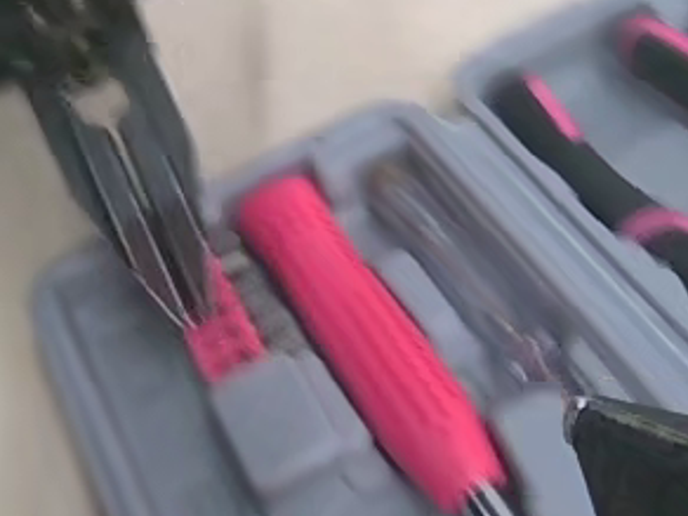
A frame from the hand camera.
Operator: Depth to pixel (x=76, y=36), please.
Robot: 0.207 metres.
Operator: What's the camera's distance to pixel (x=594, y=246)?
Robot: 0.233 metres.
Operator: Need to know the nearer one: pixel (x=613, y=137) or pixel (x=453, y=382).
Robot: Pixel (x=453, y=382).
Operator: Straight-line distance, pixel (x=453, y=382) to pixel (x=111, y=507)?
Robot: 0.083 metres.
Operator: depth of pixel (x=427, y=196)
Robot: 0.254 metres.
